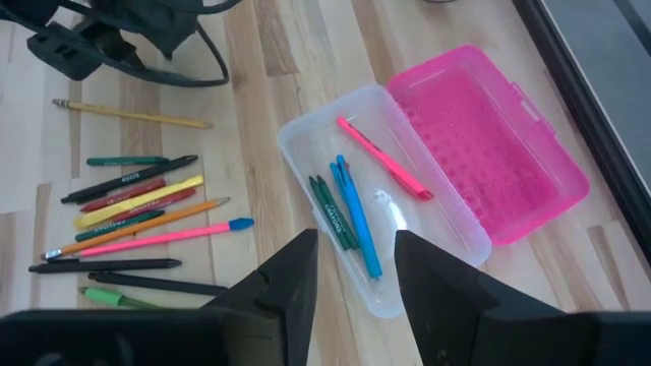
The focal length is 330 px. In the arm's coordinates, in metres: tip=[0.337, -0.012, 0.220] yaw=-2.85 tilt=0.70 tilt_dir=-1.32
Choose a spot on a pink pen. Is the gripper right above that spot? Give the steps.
Pink pen: at (405, 179)
Where the gripper would land: (329, 282)
Error right in the picture: about 0.081 m
Error up in the picture: about 0.106 m
Picture right, in the arm's axes = (cos(yaw), sin(yaw)) = (cos(-2.85), sin(-2.85)) = (-0.958, -0.287)
Picture up, in the arm's axes = (-sin(yaw), cos(yaw)) = (0.287, -0.958)
Move = error right * picture right + error up * picture up = 0.081 * (-0.958, -0.287) + 0.106 * (0.287, -0.958) = (-0.047, -0.125) m
Goal = tip + move = (0.337, -0.012) + (-0.047, -0.125) = (0.290, -0.137) m
Distance to move = sqrt((-0.047)^2 + (-0.125)^2) = 0.134 m
Lined up (within 0.02 m)? 0.134 >= 0.02, so no
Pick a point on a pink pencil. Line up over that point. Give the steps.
Pink pencil: at (238, 224)
Where the gripper would land: (329, 282)
Error right in the picture: about -0.094 m
Error up in the picture: about 0.058 m
Picture right, in the arm's axes = (cos(yaw), sin(yaw)) = (cos(-2.85), sin(-2.85)) = (-0.958, -0.287)
Picture up, in the arm's axes = (-sin(yaw), cos(yaw)) = (0.287, -0.958)
Move = error right * picture right + error up * picture up = -0.094 * (-0.958, -0.287) + 0.058 * (0.287, -0.958) = (0.107, -0.029) m
Goal = tip + move = (0.337, -0.012) + (0.107, -0.029) = (0.444, -0.041) m
Distance to move = sqrt(0.107^2 + (-0.029)^2) = 0.111 m
Lined up before the move (within 0.02 m)? 0.111 >= 0.02, so no
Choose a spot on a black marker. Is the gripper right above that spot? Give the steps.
Black marker: at (94, 192)
Where the gripper would land: (329, 282)
Error right in the picture: about -0.249 m
Error up in the picture: about 0.089 m
Picture right, in the arm's axes = (cos(yaw), sin(yaw)) = (cos(-2.85), sin(-2.85)) = (-0.958, -0.287)
Picture up, in the arm's axes = (-sin(yaw), cos(yaw)) = (0.287, -0.958)
Move = error right * picture right + error up * picture up = -0.249 * (-0.958, -0.287) + 0.089 * (0.287, -0.958) = (0.264, -0.014) m
Goal = tip + move = (0.337, -0.012) + (0.264, -0.014) = (0.601, -0.026) m
Distance to move = sqrt(0.264^2 + (-0.014)^2) = 0.264 m
Lined up (within 0.02 m)? 0.264 >= 0.02, so no
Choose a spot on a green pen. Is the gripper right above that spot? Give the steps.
Green pen: at (150, 215)
Where the gripper would land: (329, 282)
Error right in the picture: about -0.188 m
Error up in the picture: about 0.067 m
Picture right, in the arm's axes = (cos(yaw), sin(yaw)) = (cos(-2.85), sin(-2.85)) = (-0.958, -0.287)
Picture up, in the arm's axes = (-sin(yaw), cos(yaw)) = (0.287, -0.958)
Move = error right * picture right + error up * picture up = -0.188 * (-0.958, -0.287) + 0.067 * (0.287, -0.958) = (0.199, -0.010) m
Goal = tip + move = (0.337, -0.012) + (0.199, -0.010) = (0.536, -0.022) m
Distance to move = sqrt(0.199^2 + (-0.010)^2) = 0.199 m
Lined up (within 0.02 m)? 0.199 >= 0.02, so no
